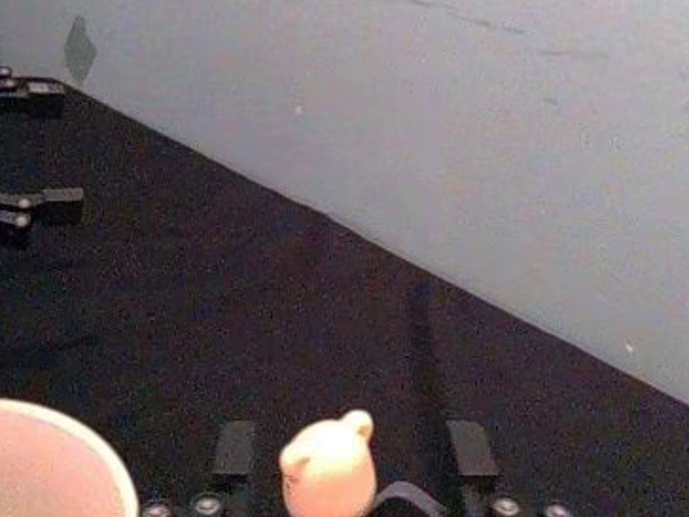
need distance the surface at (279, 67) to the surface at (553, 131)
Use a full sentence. The straight-line distance between the surface at (279, 67) and the surface at (553, 131) is 23.6 cm.
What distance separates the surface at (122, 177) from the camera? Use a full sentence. The depth of the surface at (122, 177) is 62.2 cm.
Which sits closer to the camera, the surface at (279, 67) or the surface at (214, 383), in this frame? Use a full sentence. Of the surface at (279, 67) and the surface at (214, 383), the camera is closer to the surface at (214, 383).
